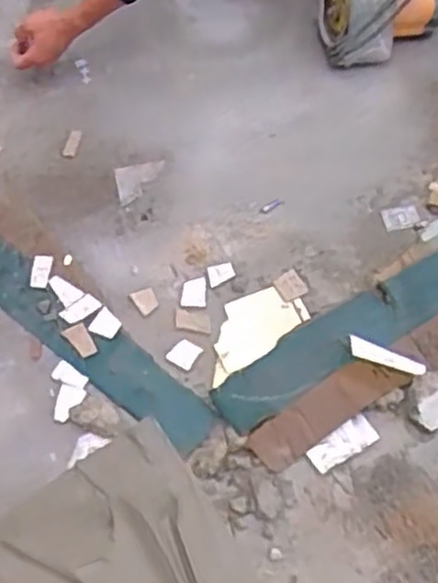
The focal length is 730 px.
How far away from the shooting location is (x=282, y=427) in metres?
1.039

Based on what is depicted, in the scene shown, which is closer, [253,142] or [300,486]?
[300,486]

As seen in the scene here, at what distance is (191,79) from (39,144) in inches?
12.49

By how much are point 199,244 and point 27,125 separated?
1.486 feet

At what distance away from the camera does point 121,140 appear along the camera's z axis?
1344mm

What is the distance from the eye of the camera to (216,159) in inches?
49.17

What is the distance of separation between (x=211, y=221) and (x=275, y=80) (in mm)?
340

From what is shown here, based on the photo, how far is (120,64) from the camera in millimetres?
1408

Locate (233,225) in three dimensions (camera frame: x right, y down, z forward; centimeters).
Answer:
(2.3, -10.9, 119.6)

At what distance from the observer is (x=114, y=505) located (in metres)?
0.618

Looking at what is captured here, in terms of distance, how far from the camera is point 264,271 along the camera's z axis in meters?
1.155

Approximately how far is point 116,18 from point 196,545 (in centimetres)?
108.1

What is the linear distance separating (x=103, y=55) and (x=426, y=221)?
0.693m

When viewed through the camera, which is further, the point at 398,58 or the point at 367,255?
the point at 398,58

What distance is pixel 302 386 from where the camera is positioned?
3.479 ft

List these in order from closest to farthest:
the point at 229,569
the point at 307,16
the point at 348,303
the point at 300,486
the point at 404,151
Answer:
1. the point at 229,569
2. the point at 300,486
3. the point at 348,303
4. the point at 404,151
5. the point at 307,16

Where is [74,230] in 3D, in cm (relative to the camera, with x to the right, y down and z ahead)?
(-24.0, -10.1, 120.4)

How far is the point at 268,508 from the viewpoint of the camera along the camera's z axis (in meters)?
1.006

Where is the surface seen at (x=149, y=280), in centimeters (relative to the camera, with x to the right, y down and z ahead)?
(-11.0, -1.8, 114.7)

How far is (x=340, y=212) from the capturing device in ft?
3.935

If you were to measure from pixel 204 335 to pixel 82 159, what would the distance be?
1.351 ft

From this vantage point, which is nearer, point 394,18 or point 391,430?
point 391,430

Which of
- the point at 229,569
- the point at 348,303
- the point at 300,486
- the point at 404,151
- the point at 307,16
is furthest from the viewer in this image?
the point at 307,16
